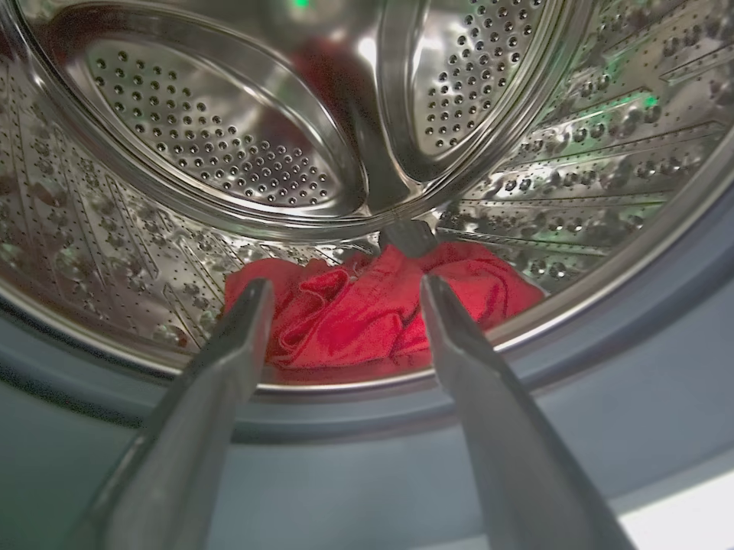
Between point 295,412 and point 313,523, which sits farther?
point 295,412

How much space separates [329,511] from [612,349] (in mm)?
159

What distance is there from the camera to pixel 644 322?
18.7 cm

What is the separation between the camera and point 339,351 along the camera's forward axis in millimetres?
245

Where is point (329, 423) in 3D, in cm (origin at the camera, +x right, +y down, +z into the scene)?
(-2.1, 8.3, 21.1)

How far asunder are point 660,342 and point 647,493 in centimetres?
6.7

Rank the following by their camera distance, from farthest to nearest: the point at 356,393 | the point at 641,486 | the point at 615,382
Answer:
the point at 356,393
the point at 615,382
the point at 641,486

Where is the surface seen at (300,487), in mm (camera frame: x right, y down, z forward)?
(-32, 101, 179)

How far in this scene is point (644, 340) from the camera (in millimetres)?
184

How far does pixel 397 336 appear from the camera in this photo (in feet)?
0.835

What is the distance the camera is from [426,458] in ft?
0.652

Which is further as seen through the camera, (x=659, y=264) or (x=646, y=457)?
(x=659, y=264)

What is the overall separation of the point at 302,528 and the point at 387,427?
67 millimetres

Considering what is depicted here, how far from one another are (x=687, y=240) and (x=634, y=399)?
0.271 feet

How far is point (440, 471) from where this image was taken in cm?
19.3

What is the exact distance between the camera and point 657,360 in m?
0.175

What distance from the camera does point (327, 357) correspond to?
244mm
